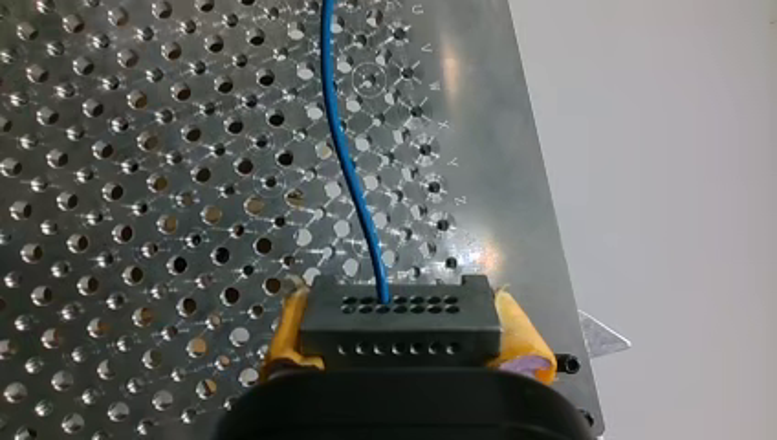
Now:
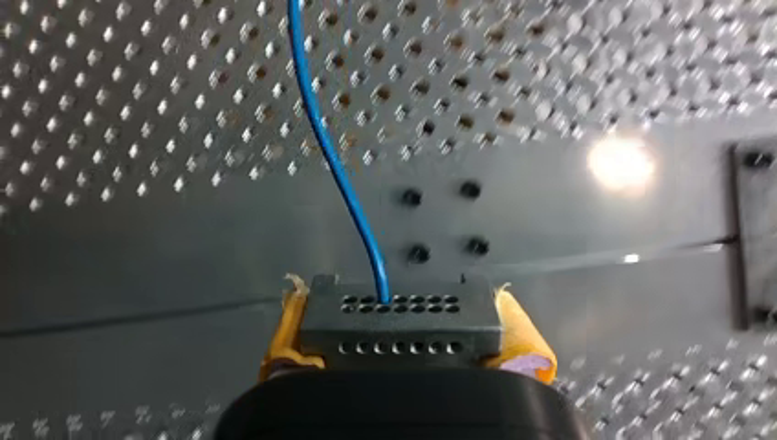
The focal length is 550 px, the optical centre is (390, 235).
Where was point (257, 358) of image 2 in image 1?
out of view
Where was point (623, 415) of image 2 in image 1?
out of view
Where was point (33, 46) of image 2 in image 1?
out of view
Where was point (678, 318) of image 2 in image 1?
out of view
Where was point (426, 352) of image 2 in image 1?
moved
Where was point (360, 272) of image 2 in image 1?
out of view
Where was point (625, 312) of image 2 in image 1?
out of view
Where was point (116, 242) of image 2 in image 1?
out of view
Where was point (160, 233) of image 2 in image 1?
out of view
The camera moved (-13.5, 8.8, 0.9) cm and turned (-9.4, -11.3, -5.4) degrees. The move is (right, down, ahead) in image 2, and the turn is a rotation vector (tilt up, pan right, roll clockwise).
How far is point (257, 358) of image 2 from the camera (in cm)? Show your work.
Same point in image 1: out of view, so can't triangulate
Depth ≈ 29.9 cm
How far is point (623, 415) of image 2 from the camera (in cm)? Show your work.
Same point in image 1: out of view, so can't triangulate
Depth ≈ 29.5 cm
